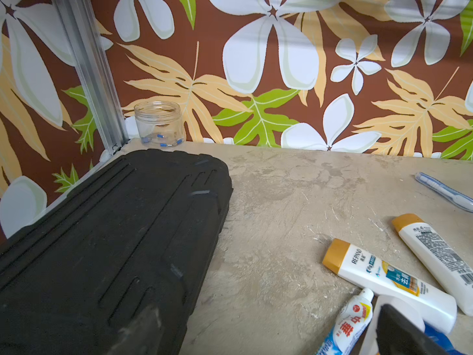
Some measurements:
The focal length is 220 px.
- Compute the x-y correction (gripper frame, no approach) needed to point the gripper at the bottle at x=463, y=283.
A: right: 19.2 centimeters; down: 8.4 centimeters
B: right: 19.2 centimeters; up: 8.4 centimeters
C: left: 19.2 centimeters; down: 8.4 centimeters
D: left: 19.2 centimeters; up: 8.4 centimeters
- A: right: 19.2 centimeters; down: 8.4 centimeters
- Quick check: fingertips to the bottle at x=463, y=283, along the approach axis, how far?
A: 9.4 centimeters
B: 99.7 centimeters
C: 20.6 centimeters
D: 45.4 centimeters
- A: 9.4 centimeters
